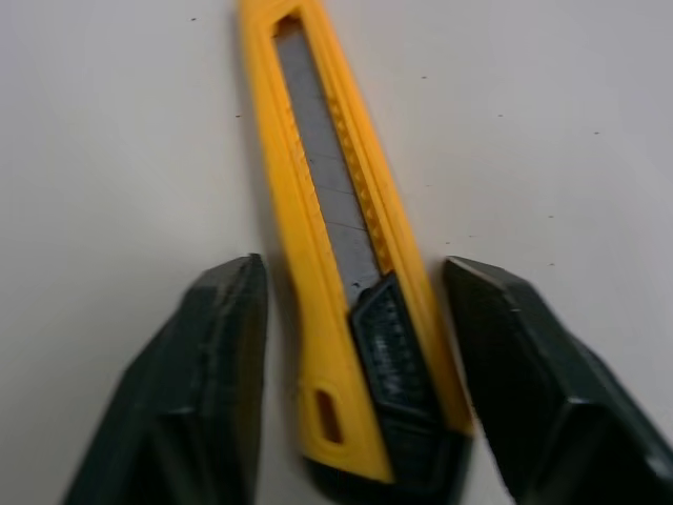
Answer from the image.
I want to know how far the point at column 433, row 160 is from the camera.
about 121 millimeters
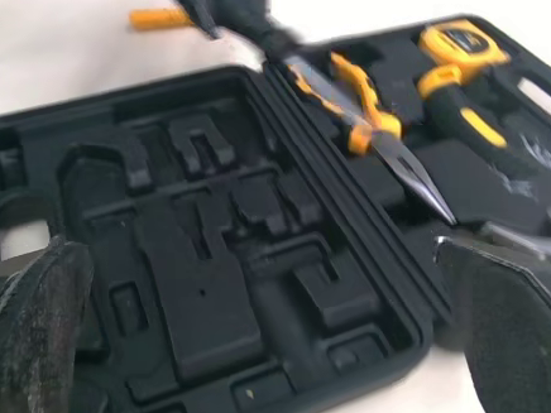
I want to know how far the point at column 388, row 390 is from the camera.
about 237 millimeters
